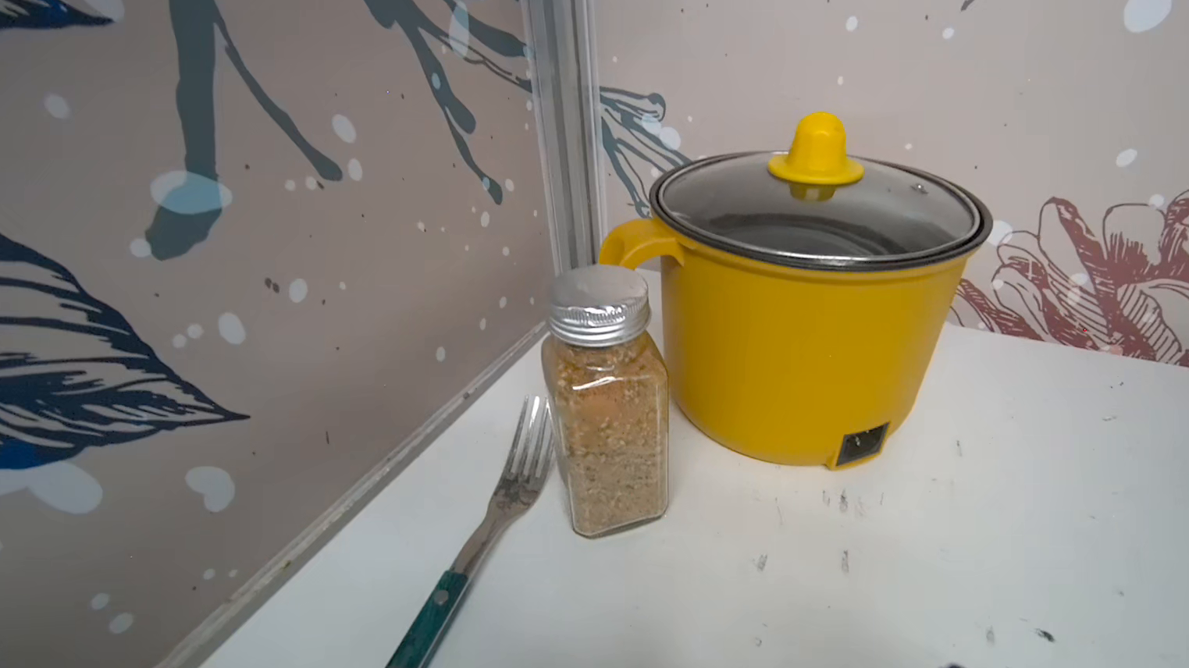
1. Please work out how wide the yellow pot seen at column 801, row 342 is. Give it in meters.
approximately 0.160 meters
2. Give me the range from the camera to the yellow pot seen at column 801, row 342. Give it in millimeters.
approximately 243 millimeters
